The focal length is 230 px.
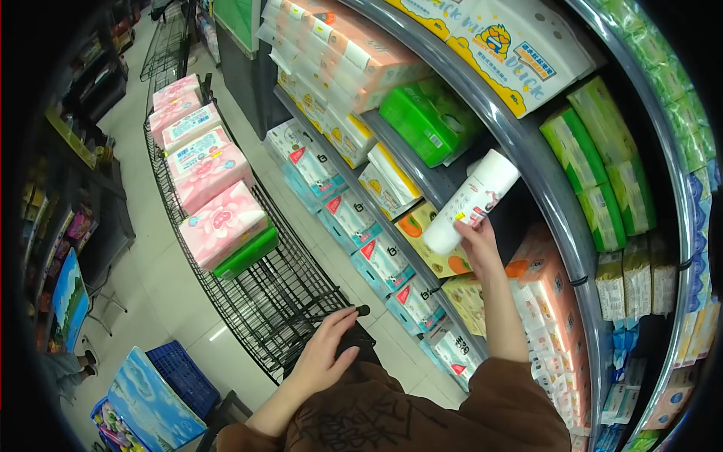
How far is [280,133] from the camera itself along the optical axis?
47.51 inches

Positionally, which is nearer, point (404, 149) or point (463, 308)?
point (404, 149)

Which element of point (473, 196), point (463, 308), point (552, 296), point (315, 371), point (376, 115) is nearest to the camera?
point (315, 371)

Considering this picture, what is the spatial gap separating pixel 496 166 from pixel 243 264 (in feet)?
1.712

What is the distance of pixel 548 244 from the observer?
590mm

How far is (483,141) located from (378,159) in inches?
13.20

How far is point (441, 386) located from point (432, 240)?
1.673m

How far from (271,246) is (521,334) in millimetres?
534

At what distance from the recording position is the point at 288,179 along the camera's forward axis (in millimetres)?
1199

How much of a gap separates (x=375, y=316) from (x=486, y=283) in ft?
3.845

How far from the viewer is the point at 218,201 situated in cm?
30.5

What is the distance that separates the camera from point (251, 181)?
38.3 centimetres

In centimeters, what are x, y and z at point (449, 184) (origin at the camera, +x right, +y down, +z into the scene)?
(21.3, -16.4, 61.2)

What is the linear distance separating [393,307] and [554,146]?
1.172 m

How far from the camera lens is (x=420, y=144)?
55.3cm

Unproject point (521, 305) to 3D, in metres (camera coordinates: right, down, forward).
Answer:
(0.401, 0.169, 0.519)

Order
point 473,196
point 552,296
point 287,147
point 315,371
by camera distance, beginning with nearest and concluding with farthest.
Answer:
1. point 315,371
2. point 473,196
3. point 552,296
4. point 287,147

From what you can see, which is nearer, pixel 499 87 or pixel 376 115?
pixel 499 87

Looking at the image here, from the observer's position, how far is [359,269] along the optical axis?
130.9 cm

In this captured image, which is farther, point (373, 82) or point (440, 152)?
point (440, 152)

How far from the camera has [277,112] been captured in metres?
1.138

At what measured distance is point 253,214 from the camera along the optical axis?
326mm

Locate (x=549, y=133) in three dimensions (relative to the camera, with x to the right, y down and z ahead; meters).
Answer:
(0.380, -0.236, 0.350)
